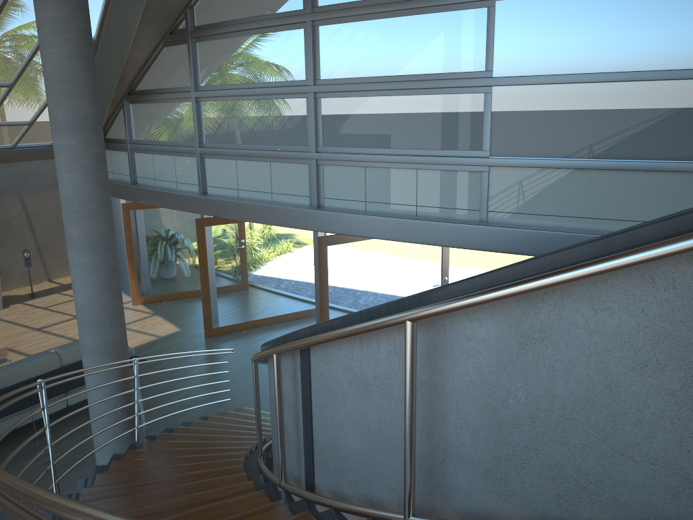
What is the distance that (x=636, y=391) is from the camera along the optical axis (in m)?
1.49

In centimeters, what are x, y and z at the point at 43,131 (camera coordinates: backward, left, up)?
(-1108, 559, 238)

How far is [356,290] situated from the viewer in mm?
8347

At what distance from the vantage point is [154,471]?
13.2ft

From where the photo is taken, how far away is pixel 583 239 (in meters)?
6.31

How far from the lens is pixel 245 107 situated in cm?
892

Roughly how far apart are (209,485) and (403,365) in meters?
1.90

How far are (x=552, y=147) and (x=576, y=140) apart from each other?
250 millimetres

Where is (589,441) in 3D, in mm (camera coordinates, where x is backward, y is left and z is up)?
(-1603, -650, -485)

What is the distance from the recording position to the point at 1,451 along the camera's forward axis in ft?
21.8

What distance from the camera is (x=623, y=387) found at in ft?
4.95

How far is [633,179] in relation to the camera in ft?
20.4

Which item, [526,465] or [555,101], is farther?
[555,101]

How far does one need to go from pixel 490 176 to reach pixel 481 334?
5.43 metres

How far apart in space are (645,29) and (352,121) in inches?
137

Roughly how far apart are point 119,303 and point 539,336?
423cm

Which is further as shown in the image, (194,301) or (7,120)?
(194,301)

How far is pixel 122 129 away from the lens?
11.7 m

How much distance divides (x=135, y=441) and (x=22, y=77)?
21.5 feet

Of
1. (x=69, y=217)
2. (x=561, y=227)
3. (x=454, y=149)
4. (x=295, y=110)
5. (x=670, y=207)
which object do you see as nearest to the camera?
(x=69, y=217)

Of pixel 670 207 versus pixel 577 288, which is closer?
pixel 577 288

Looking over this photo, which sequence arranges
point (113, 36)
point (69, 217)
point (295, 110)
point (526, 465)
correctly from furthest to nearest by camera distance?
point (113, 36), point (295, 110), point (69, 217), point (526, 465)

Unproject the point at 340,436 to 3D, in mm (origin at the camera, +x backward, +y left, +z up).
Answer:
(-2575, 28, -756)
